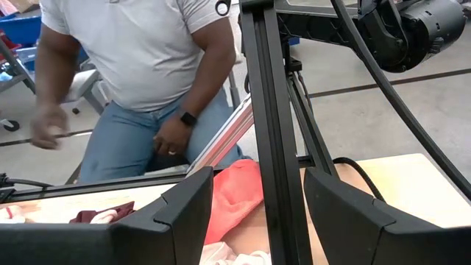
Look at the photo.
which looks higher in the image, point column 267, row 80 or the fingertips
point column 267, row 80

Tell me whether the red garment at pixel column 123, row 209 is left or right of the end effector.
left

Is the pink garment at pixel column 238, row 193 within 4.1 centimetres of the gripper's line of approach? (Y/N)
N

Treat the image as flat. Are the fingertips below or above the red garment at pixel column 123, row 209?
above

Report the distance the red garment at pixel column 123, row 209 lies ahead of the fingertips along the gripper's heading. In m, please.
about 0.118 metres

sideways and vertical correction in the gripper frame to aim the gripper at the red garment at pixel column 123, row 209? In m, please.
0.135 metres left, then 0.109 metres down

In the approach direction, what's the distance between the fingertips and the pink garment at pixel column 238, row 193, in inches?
about 5.0 inches

